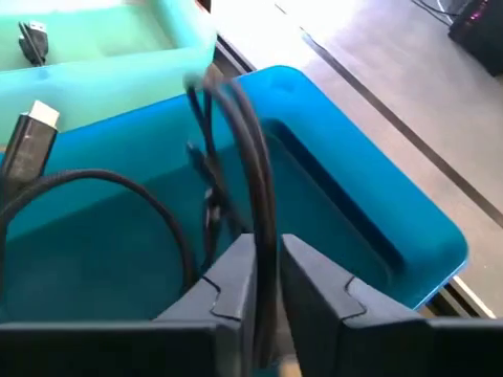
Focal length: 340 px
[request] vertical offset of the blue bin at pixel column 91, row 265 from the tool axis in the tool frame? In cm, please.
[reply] 6.8 down
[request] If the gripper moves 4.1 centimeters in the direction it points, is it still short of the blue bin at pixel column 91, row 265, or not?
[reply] yep
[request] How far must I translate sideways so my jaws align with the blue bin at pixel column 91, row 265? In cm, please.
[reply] 10.6 to the left
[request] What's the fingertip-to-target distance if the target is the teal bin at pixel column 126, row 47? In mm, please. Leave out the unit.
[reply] 308
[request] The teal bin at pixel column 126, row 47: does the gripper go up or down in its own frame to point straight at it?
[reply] up
